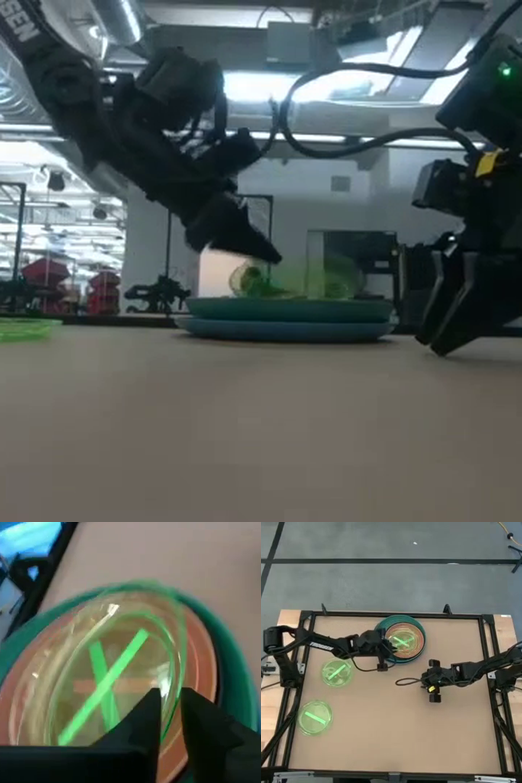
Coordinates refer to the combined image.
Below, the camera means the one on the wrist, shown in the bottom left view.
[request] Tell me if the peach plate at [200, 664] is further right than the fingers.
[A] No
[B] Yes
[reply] [B] Yes
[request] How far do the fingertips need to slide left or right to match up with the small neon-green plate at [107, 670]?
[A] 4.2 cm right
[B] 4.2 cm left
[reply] [B] 4.2 cm left
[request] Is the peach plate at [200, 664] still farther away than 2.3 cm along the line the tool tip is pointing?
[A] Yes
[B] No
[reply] [A] Yes
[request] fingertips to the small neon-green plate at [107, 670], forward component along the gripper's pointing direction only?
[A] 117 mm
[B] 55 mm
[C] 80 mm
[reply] [C] 80 mm
